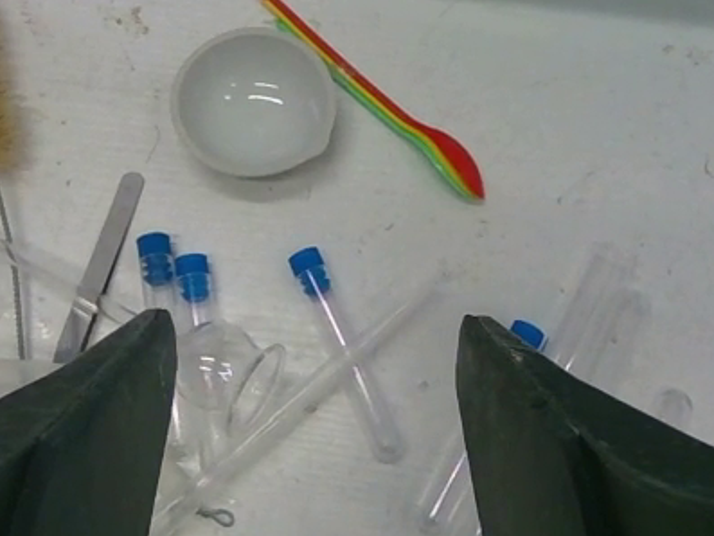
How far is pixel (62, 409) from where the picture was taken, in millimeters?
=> 94
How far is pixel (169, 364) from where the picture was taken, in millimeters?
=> 143
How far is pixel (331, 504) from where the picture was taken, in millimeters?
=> 284
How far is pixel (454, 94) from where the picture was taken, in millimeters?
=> 334
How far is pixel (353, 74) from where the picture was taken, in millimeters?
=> 331
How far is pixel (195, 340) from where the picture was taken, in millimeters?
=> 291
